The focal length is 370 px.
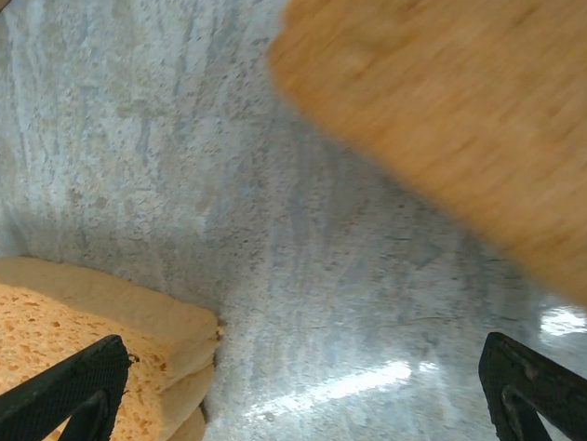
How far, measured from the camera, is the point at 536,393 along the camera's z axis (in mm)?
72

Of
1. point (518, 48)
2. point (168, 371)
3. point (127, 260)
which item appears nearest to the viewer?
point (518, 48)

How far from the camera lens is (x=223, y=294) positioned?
0.133 m

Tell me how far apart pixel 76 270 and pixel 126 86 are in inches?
2.97

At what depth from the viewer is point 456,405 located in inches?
4.45

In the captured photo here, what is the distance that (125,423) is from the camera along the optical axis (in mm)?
110

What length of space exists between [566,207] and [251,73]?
94 mm

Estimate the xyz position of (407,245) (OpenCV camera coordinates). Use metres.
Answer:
(0.035, 0.008, 0.111)

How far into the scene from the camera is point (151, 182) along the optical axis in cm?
13.6

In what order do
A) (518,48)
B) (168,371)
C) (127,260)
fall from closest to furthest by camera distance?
1. (518,48)
2. (168,371)
3. (127,260)

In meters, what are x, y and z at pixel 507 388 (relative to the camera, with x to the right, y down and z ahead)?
(0.049, 0.038, 0.082)

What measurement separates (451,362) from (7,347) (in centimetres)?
14.7

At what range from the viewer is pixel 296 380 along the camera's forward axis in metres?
0.128

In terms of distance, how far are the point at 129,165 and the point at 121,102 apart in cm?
2.3

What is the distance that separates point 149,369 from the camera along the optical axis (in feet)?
0.348

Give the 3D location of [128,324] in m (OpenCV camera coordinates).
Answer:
(-0.050, 0.032, 0.111)

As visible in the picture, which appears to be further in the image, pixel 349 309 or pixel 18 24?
pixel 18 24

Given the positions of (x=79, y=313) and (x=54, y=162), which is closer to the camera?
(x=79, y=313)

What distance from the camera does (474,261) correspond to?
0.106 meters

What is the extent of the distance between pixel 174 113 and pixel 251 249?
5.5 cm

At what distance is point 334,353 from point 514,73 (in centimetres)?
9.5

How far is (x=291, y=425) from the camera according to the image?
5.18 inches

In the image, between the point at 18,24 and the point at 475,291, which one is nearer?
the point at 475,291
